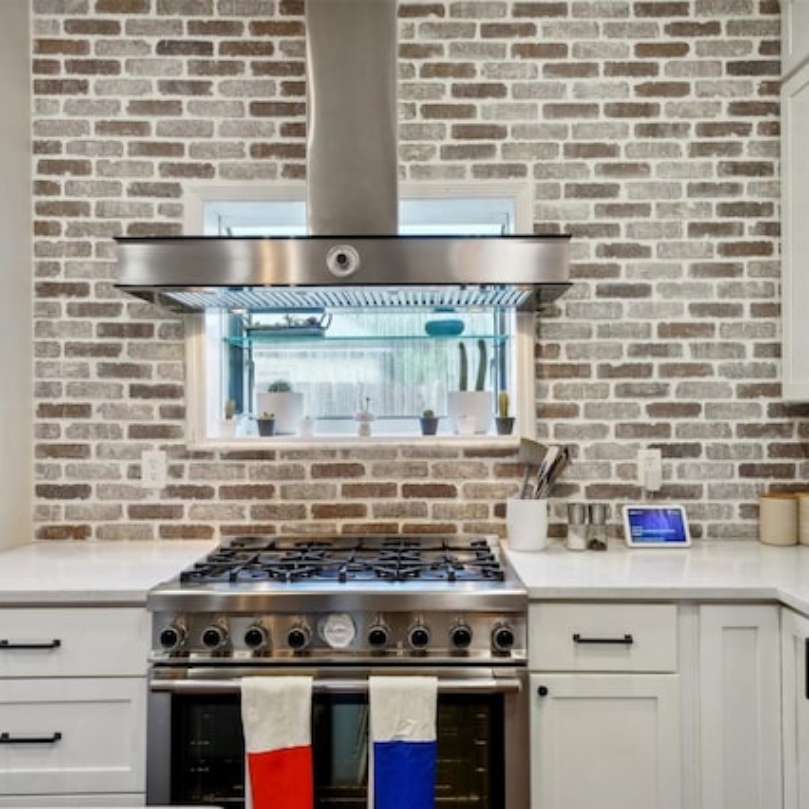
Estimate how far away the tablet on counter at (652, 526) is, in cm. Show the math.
Edges: (623, 525), (688, 525)
Real size ≈ 22.5 cm
Size in pixels = 688 - 623 = 65 px
Focal length ≈ 740 px
Depth = focal length × real size / size in pixels = 740 × 22.5 / 65 = 256.2 cm
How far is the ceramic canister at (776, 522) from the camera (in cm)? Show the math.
Edges: (778, 492), (778, 546)
Real size ≈ 18.5 cm
Size in pixels = 546 - 492 = 54 px
Depth = focal length × real size / size in pixels = 740 × 18.5 / 54 = 253.5 cm
